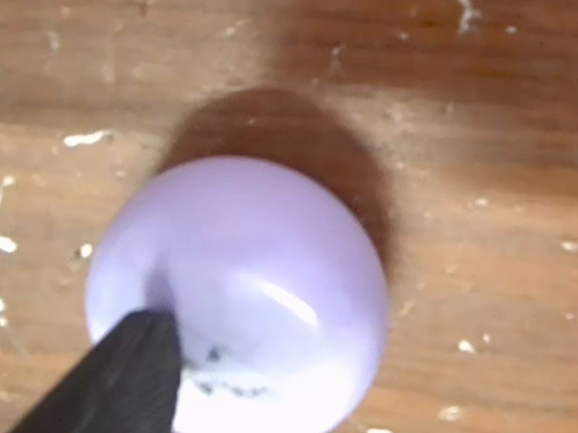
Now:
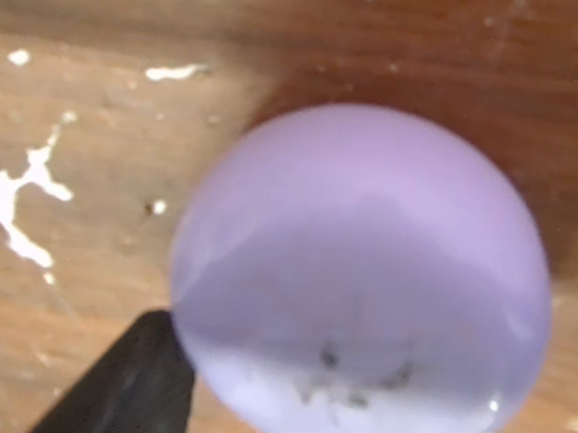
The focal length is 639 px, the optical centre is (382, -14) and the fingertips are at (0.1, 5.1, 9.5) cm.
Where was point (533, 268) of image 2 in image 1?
[373, 276]
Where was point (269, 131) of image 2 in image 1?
[155, 179]
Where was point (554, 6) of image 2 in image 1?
[360, 65]
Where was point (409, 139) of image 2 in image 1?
[259, 177]
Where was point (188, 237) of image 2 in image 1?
[100, 271]
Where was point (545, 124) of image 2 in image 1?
[371, 157]
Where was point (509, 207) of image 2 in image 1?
[349, 227]
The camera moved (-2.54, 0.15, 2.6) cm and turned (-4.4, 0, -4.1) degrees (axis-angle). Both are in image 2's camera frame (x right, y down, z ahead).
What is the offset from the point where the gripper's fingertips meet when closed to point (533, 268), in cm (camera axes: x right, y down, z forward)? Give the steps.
In image 1: (373, 276)
Lens distortion: small
Corrected for the turn = (373, 276) rotated by (4.4, 0, 4.1) degrees = (355, 217)
Disparity in x = 355 - 533 = -178 px
Pixels from centre = 355 - 382 = -27 px
Depth = (focal length * move right - pixels from centre * move ahead) / disparity = (639 * (-2.54) - (-27) * 2.6) / (-178) = (-1623.06 - (-70.2)) / (-178) = -1552.86 / (-178) = 8.7 cm
Right of the camera: about 2.1 cm
Down from the camera: about 3.6 cm
From the fingertips = (right, down, depth) - fingertips = (2.1, 3.6, 8.7) - (0.1, 5.1, 9.5) = (2.0, -1.5, -0.8) cm
Would closing now pinch that exact spot? maybe
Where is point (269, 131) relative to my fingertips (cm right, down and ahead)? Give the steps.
In image 1: (155, 179)
Lens distortion: small
Corrected for the turn = (155, 179) rotated by (4.4, 0, 4.1) degrees = (148, 110)
Disparity in x = 148 - 269 = -121 px
Pixels from centre = 148 - 382 = -234 px
Depth = (focal length * move right - pixels from centre * move ahead) / disparity = (639 * (-2.54) - (-234) * 2.6) / (-121) = (-1623.06 - (-608.4)) / (-121) = -1014.66 / (-121) = 8.4 cm
Right of the camera = (x - centre x) * depth / focal length = (269 - 382) * 8.4 / 639 = -1.5 cm
Down from the camera = (y - centre y) * depth / focal length = (131 - (-14)) * 8.4 / 639 = 1.9 cm
From the fingertips = (right, down, depth) - fingertips = (-1.5, 1.9, 8.4) - (0.1, 5.1, 9.5) = (-1.6, -3.2, -1.1) cm
Would closing now pinch that exact spot? no
